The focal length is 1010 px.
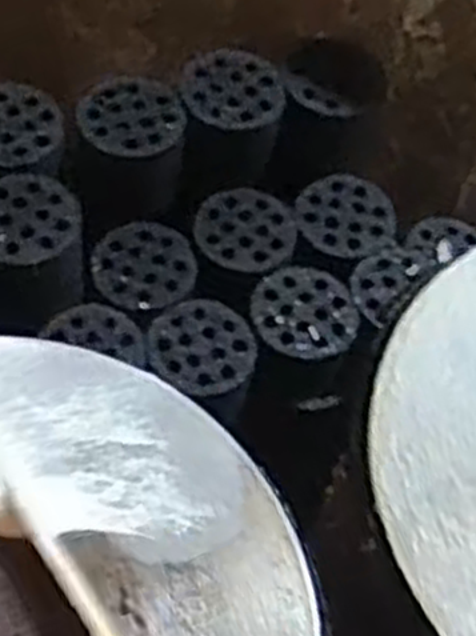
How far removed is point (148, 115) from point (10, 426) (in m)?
0.45

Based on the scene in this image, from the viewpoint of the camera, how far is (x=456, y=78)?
111.9cm

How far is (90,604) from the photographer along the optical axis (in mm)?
520

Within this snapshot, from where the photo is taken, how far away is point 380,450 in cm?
62.3

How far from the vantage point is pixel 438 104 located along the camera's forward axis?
1.16m

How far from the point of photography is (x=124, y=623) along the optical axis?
21.28 inches

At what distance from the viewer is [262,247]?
39.26 inches

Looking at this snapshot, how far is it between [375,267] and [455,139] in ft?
0.86

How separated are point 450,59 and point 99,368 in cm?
63.7

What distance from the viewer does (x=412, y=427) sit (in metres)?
0.63

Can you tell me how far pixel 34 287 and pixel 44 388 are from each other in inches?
12.09

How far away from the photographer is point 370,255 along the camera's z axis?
1.02m

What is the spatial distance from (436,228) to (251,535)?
2.158 feet

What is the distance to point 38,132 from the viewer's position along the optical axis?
94.2 cm

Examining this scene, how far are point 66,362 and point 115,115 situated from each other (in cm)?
38.6

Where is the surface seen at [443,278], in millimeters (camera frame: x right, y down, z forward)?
(137, -26, 691)

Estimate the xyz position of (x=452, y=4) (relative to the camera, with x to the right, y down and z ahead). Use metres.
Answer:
(0.210, -0.307, 1.042)

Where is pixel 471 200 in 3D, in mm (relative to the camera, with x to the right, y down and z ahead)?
(335, -167, 1506)
